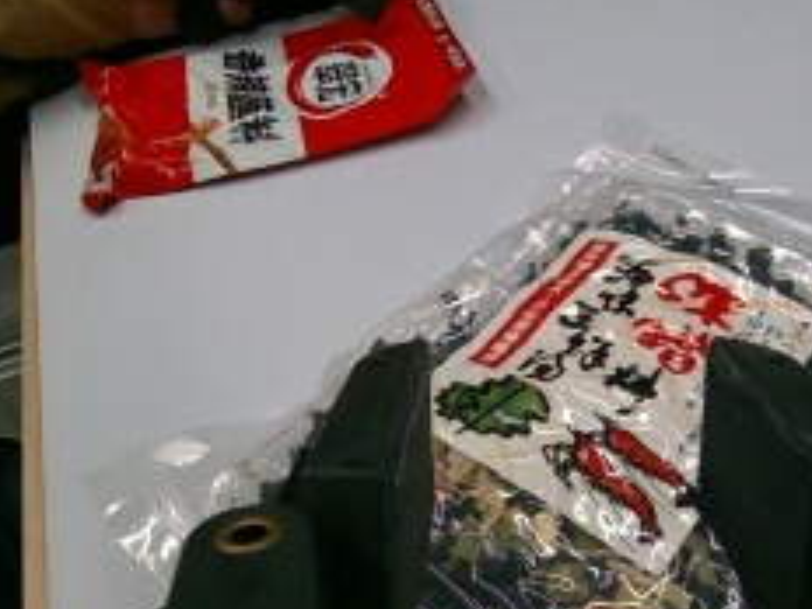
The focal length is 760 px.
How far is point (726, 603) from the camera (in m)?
0.191
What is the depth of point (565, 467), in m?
0.217
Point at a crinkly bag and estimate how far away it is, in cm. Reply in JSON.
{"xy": [320, 89], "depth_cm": 44.1}
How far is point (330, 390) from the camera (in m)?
0.274
